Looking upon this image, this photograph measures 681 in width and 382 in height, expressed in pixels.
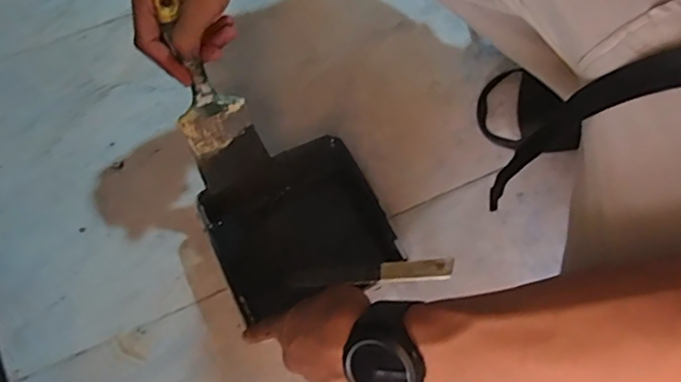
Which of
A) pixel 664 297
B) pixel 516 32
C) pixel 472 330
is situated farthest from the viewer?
pixel 516 32

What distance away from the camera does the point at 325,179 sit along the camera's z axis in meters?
0.63

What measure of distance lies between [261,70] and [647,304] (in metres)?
0.54

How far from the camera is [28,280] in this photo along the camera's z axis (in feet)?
1.99

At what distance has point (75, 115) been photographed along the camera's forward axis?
686 millimetres

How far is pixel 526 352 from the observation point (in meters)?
0.29

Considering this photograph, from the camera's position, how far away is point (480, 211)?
0.64 metres

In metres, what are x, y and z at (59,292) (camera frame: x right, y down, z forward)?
(-0.293, 0.106, 0.604)

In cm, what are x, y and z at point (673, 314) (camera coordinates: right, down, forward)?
(14.7, 5.4, 25.6)

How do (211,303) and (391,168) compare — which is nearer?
(211,303)

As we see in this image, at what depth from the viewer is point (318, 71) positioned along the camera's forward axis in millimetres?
708

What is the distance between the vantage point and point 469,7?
0.58m

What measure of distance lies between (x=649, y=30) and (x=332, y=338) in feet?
0.92

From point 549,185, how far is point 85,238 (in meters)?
0.51

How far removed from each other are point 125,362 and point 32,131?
29.4cm

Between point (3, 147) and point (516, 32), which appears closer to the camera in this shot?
point (516, 32)

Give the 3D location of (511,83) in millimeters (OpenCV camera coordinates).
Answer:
(200, -125, 679)

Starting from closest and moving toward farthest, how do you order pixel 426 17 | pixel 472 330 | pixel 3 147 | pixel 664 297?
pixel 664 297 < pixel 472 330 < pixel 3 147 < pixel 426 17

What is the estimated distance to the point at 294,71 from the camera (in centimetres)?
70.8

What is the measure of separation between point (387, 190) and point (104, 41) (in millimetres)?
406

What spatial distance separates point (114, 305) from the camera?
0.60 metres

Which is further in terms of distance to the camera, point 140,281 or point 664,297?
point 140,281

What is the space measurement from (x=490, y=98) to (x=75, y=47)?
51.5 centimetres
